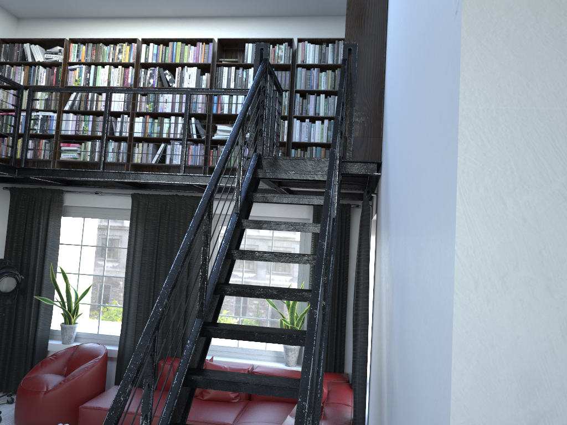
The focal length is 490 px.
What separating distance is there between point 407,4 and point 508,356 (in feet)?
4.75

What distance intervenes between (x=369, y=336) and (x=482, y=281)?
436 centimetres

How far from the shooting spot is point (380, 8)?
3474 mm

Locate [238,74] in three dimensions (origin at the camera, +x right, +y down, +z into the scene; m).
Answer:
(-0.50, -1.31, 5.43)

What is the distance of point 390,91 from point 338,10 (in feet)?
10.3

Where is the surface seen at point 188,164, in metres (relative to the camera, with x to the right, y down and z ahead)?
(-1.05, -0.32, 5.42)

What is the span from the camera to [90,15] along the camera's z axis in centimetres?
599

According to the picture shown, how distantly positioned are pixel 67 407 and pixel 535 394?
4.95 meters

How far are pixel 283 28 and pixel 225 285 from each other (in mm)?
3992

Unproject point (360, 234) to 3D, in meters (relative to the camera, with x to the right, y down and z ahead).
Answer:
(0.59, 0.32, 3.72)

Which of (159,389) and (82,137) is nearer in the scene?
(159,389)

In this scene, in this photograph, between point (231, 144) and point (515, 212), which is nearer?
point (515, 212)

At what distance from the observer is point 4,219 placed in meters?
5.94

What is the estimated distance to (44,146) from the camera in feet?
18.6

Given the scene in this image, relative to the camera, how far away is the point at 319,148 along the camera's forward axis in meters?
5.20

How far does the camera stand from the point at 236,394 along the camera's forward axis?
4.77 meters

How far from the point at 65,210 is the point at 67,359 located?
1769 millimetres

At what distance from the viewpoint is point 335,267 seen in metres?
5.24

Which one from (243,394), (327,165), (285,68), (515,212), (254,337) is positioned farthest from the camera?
(285,68)

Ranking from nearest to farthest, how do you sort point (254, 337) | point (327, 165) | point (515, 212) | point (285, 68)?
point (515, 212), point (254, 337), point (327, 165), point (285, 68)

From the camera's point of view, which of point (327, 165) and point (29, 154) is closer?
point (327, 165)

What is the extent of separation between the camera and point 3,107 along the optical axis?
19.1ft

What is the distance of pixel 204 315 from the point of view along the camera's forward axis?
7.47ft
